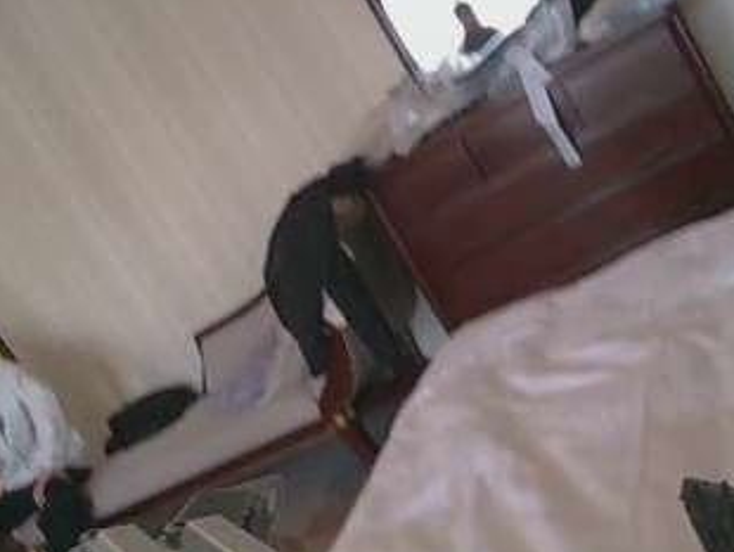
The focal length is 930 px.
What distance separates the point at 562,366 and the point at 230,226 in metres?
2.82

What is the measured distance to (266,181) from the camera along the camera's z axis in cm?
378.6

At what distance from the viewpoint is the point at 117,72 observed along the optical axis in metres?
3.83

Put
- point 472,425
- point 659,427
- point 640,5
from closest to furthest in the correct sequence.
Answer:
point 659,427, point 472,425, point 640,5

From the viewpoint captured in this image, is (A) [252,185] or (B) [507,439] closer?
(B) [507,439]

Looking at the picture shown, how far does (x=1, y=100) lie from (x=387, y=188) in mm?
1904

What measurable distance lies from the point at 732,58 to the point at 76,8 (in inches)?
99.24

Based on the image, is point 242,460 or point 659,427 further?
point 242,460

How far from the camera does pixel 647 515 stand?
2.499 feet

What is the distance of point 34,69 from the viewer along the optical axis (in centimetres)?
394.8

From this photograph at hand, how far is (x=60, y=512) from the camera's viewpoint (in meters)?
3.62

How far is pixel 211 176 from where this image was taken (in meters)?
3.86

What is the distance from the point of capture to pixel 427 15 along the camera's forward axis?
10.866 ft

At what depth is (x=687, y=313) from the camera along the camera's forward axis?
1.13 metres

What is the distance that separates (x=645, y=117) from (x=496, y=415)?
1.85 meters

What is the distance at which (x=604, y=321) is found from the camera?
128.0 centimetres

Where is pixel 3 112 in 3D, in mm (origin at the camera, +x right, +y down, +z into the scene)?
(-1533, -692, 4061)

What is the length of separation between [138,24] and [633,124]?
6.636 ft

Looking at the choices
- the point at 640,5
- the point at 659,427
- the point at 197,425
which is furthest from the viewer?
the point at 197,425

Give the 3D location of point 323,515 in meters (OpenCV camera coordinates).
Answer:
(-0.141, 0.796, 3.093)

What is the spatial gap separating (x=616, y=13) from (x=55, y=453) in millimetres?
2675

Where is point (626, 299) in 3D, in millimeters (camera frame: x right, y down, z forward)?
(373, 34, 1308)

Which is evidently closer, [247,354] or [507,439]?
[507,439]
